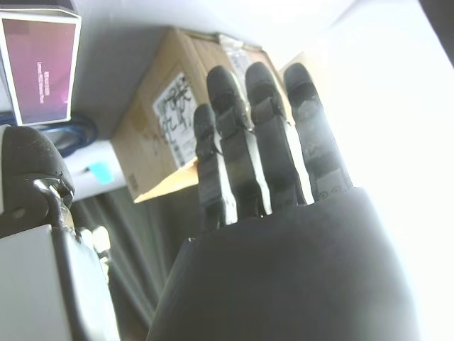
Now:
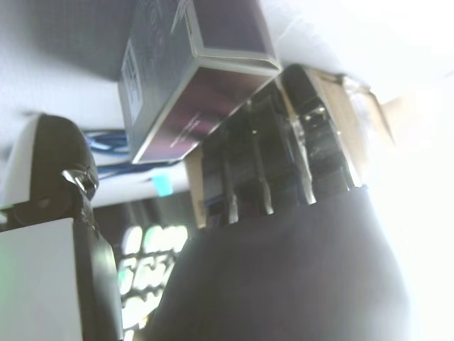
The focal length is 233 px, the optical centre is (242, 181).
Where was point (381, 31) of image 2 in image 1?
out of view
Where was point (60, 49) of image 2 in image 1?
out of view
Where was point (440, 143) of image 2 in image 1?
[339, 90]
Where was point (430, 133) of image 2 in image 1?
[331, 83]
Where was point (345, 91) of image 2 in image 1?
[222, 48]
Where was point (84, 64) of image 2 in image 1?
out of view
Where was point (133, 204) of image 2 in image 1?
[86, 203]
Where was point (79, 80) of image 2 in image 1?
out of view
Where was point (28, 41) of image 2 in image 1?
out of view
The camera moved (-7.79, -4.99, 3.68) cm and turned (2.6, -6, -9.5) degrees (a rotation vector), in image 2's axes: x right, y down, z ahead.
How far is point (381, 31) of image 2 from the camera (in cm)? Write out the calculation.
Match in image 1: out of view, so can't triangulate
Depth ≈ 19.0 cm
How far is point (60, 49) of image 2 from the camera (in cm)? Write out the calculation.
Match in image 1: out of view, so can't triangulate
Depth ≈ 13.3 cm
